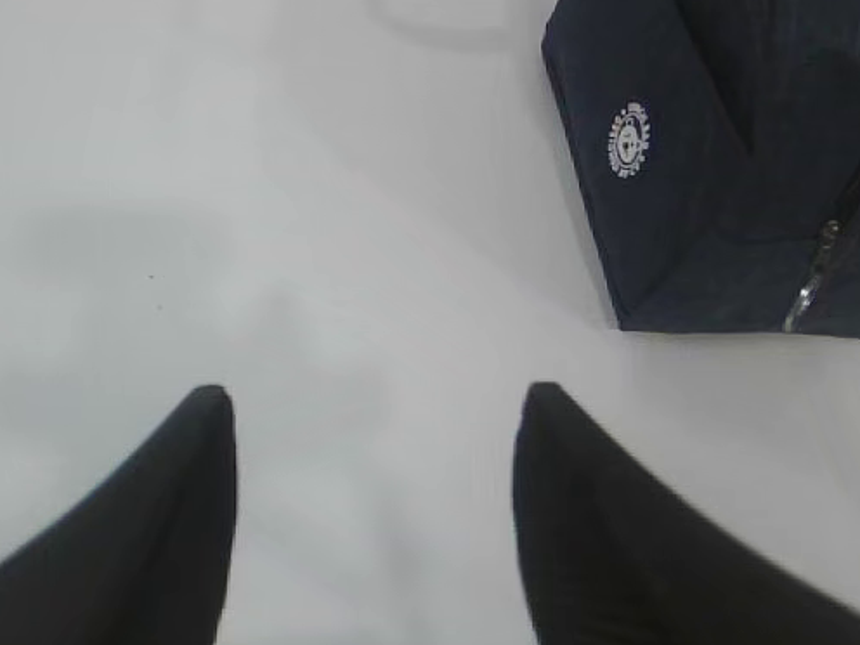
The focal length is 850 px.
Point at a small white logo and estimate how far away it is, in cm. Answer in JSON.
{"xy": [631, 143], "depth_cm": 40.3}
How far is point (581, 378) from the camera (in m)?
0.401
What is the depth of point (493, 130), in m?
0.502
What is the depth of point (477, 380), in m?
0.400
